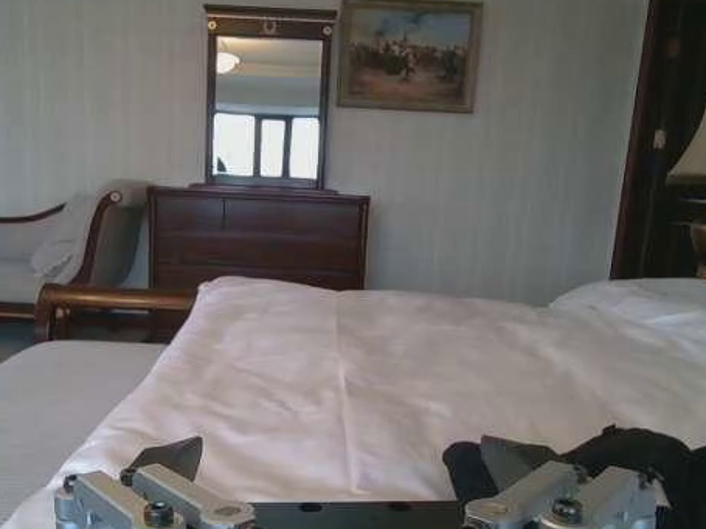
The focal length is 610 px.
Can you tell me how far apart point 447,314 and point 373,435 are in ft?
2.63

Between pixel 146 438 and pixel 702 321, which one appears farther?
pixel 702 321

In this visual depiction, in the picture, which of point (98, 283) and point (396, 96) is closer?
point (98, 283)

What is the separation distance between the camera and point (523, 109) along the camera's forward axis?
3.75 m

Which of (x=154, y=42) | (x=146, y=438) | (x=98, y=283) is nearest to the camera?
(x=146, y=438)

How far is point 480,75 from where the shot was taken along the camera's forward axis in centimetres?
370.9

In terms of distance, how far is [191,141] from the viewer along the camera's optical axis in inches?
142.01

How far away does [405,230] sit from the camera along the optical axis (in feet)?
12.39

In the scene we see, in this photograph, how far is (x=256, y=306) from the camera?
4.559ft

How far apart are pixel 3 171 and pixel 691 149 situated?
3562 millimetres

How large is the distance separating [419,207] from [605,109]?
1.24 m

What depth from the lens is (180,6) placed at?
11.541 ft

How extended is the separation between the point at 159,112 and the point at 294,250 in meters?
1.20

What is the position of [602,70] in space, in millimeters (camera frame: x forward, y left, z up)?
(3765, -1459, 1132)

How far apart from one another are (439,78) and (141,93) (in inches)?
68.46

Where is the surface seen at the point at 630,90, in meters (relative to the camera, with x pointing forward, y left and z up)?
(3.791, -1.634, 1.020)

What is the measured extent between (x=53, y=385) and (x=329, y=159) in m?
2.62

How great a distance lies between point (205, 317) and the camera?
130.8 centimetres

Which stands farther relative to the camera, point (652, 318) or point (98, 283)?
point (98, 283)

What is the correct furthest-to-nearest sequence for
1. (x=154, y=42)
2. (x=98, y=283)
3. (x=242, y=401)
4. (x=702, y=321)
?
(x=154, y=42) → (x=98, y=283) → (x=702, y=321) → (x=242, y=401)

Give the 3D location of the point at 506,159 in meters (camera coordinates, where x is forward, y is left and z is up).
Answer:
(3.776, -0.913, 0.626)

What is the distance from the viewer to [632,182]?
12.152ft

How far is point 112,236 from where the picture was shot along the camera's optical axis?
3.06m
